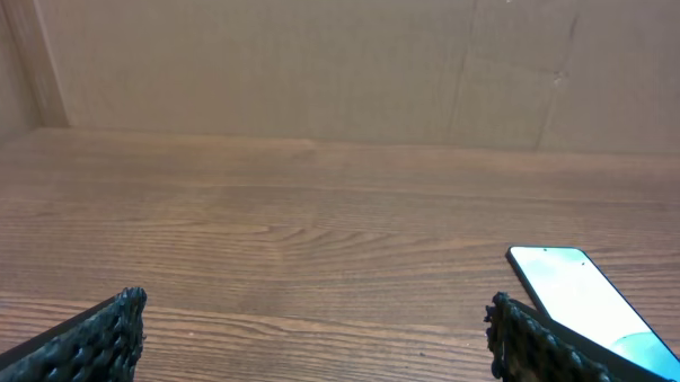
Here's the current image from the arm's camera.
What forward distance along the gripper's pointing direction separates the fingertips from the phone? No need to be exact. Answer: 172mm
In which direction and by how much should the end effector translate sideways to align with the phone? No need to be exact. Answer: right by 221mm
